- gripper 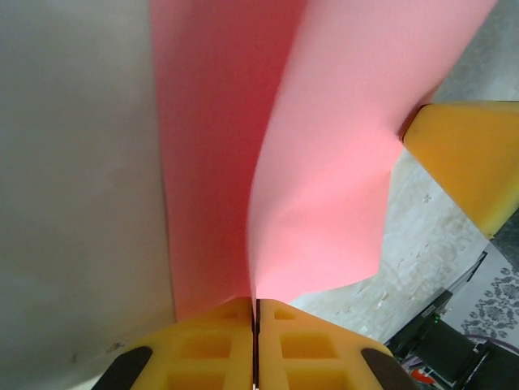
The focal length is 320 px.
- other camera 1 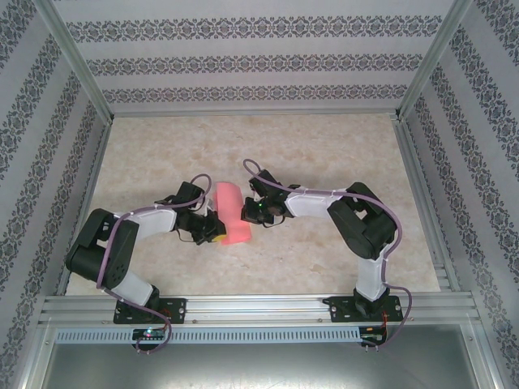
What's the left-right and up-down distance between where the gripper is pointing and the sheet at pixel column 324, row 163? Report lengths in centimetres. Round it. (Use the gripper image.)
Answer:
right 2, up 4
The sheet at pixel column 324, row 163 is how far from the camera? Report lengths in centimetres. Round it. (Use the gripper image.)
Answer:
10
